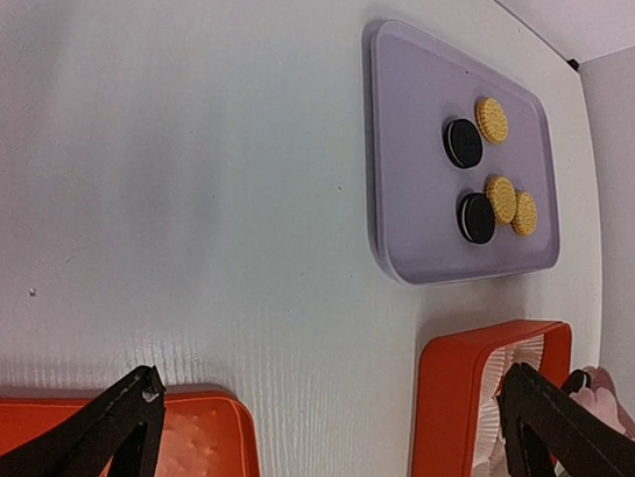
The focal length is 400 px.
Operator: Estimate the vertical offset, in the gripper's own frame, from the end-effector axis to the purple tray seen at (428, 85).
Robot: The gripper should go 2.7 centimetres up.
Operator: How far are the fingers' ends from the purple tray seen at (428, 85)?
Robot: My estimate: 30.2 centimetres.
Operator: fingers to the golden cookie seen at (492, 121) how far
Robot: Approximately 35.3 centimetres.
